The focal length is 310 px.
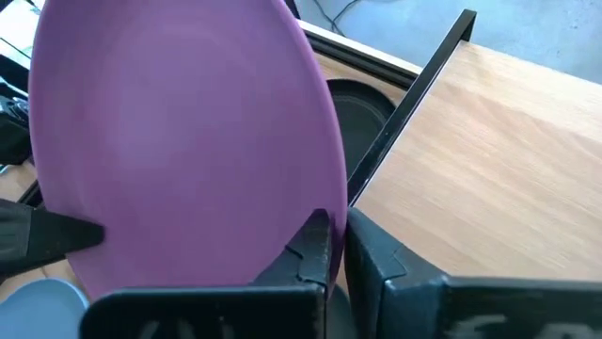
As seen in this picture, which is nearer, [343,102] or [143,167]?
[143,167]

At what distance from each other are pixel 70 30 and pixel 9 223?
0.108 m

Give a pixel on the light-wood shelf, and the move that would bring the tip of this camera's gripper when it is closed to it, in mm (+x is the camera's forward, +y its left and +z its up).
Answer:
(489,160), offset (133, -136, 26)

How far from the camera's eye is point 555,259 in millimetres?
210

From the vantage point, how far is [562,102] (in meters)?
0.244

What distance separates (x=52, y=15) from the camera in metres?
0.150

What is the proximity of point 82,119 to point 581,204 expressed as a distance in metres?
0.336

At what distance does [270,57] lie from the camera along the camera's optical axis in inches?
4.46

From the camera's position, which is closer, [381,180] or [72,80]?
[72,80]

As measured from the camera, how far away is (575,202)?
21.8 centimetres

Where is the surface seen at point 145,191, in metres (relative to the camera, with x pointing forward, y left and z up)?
(0.183, 0.097, -0.013)

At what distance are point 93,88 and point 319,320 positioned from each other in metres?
0.192

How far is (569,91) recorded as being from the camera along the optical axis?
9.66 inches

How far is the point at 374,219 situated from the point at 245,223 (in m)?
0.132

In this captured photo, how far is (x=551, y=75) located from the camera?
253mm

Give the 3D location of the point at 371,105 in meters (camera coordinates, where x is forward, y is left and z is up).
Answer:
(0.431, -0.091, 0.091)

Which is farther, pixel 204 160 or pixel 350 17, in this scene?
pixel 350 17

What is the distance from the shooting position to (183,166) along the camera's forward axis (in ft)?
0.543
